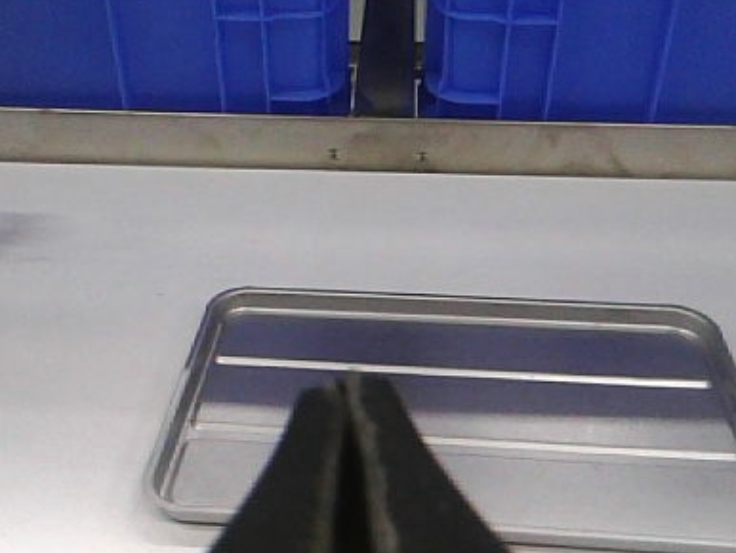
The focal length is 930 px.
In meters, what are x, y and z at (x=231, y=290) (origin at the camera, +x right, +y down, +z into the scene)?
(-0.065, 0.007, 0.448)

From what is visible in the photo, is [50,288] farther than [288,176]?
No

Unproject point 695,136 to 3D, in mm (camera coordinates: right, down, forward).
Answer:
(190, -82, 544)

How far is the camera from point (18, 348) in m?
0.424

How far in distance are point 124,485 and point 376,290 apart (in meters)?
0.161

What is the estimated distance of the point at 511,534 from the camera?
33.5cm

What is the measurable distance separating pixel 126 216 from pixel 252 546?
0.467 m

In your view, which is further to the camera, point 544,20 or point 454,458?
point 544,20

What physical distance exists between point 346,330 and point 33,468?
145 mm

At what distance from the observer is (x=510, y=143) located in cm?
55.4

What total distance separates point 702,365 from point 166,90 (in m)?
0.339

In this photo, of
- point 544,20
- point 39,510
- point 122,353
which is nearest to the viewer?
point 39,510

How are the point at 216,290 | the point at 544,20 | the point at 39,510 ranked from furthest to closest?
the point at 544,20 → the point at 216,290 → the point at 39,510

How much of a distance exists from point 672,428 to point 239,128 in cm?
30.6

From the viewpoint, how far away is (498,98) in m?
0.545

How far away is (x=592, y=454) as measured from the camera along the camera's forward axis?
368 mm

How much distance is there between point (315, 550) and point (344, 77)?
1.666 feet

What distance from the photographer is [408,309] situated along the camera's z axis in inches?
17.40

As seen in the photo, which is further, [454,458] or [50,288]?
[50,288]

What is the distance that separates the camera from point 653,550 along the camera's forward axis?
333mm

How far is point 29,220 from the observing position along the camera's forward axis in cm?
52.1

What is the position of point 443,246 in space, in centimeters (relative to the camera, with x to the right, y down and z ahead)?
(4.0, -1.6, 50.0)

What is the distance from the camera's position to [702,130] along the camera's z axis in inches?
21.34
